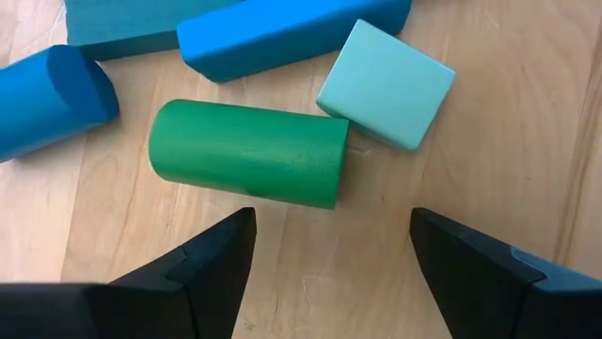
### In the real world, how wide is the light blue cube seen at (386, 85)? Tell me briefly.
roughly 36 mm

### What's the camera depth reading for the green cylinder seen at (246, 153)? Tell me briefly.
Depth: 92 mm.

### Work out how far the light blue cube seen at (386, 85) is from the camera's viewpoint. Answer in a sentence.
I'd say 96 mm.

